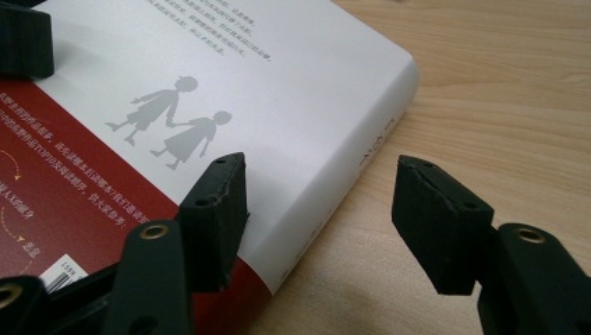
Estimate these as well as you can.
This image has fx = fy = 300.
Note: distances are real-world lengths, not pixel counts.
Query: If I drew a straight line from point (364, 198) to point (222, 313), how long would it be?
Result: 4 inches
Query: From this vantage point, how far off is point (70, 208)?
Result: 4 inches
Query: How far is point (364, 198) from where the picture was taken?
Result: 6 inches
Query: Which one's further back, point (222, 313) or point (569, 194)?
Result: point (569, 194)
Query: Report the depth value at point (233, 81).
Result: 6 inches
